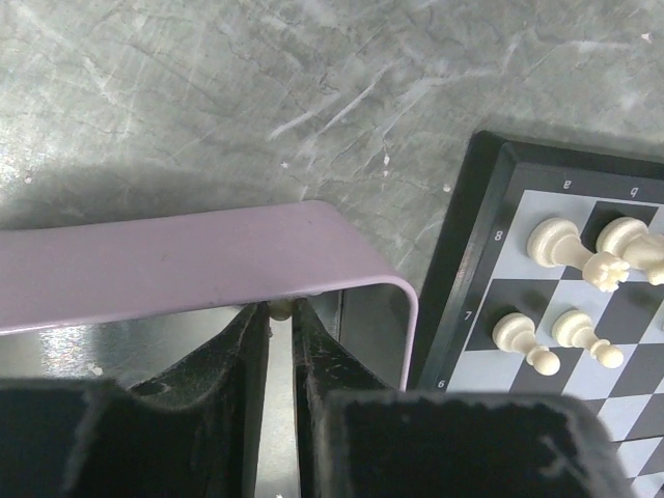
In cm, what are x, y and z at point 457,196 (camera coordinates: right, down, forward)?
(4.3, -1.8, 15.9)

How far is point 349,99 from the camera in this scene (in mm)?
133

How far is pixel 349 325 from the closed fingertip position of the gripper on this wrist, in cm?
2.5

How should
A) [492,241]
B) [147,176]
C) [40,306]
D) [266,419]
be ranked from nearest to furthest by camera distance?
[40,306] < [147,176] < [492,241] < [266,419]

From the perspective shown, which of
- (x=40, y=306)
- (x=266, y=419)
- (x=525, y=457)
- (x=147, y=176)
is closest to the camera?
(x=525, y=457)

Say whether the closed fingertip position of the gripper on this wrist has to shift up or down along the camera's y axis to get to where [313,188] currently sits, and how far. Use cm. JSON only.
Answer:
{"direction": "up", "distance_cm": 3.7}

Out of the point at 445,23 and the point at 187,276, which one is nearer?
the point at 187,276

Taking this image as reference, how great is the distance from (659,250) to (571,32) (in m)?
0.077

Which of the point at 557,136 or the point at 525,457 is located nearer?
the point at 525,457

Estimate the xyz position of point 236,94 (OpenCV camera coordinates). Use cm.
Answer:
(-2.6, -4.2, 12.1)

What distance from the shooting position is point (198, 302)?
89 mm

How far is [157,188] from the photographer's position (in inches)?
4.90

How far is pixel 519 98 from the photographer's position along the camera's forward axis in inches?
6.01

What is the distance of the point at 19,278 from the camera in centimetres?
9.2

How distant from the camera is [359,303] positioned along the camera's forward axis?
0.462ft

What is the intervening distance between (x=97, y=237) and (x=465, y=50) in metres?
0.120

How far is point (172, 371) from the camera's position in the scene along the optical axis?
0.275ft

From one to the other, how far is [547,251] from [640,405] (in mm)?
140

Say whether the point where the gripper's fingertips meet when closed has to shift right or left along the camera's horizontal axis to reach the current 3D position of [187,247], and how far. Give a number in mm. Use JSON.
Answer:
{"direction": "left", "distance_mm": 18}

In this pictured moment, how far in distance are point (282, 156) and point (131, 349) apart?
80 millimetres

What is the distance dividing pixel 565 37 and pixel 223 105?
0.367 feet

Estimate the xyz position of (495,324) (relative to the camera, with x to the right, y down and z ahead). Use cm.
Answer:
(6.1, 2.8, 17.3)

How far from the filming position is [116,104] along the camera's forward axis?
112 millimetres

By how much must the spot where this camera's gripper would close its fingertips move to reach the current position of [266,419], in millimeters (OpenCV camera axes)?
(-8, 49, 26)

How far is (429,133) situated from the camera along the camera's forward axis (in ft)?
0.482

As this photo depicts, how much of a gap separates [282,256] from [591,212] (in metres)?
0.118

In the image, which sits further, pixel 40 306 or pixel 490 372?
pixel 490 372
